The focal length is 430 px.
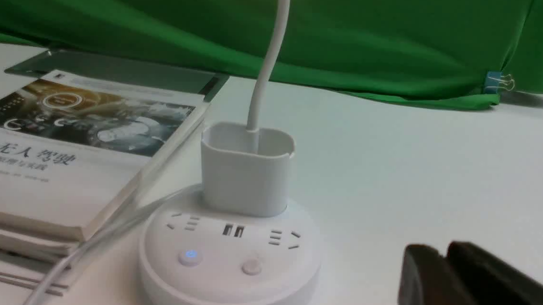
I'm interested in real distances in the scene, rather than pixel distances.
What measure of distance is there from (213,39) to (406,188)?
0.366 meters

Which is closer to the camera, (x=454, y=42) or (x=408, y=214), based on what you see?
(x=408, y=214)

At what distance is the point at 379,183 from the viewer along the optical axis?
0.438m

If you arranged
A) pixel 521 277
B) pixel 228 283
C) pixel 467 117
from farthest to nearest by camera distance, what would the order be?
pixel 467 117 → pixel 228 283 → pixel 521 277

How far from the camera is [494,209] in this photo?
1.360 ft

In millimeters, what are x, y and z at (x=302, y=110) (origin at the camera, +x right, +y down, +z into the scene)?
(41, -55, 569)

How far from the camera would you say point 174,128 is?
422 millimetres

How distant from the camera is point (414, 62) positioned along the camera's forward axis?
624 millimetres

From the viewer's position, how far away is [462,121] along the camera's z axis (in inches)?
22.58

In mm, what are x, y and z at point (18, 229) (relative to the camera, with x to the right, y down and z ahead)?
(-178, 54, 306)

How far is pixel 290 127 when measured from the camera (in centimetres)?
52.5

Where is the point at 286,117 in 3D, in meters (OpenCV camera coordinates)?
(0.019, -0.044, 0.550)

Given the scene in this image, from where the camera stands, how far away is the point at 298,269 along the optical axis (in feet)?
0.934

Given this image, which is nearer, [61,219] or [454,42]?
[61,219]

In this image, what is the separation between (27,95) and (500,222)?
0.482 metres

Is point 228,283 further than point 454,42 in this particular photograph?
No

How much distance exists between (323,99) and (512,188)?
10.33 inches

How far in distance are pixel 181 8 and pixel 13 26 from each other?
0.264m

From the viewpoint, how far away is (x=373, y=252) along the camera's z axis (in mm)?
354

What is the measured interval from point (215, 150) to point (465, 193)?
0.888ft

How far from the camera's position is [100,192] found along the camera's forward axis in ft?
1.094

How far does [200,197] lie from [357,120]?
0.283 metres

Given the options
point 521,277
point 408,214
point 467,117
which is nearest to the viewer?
point 521,277
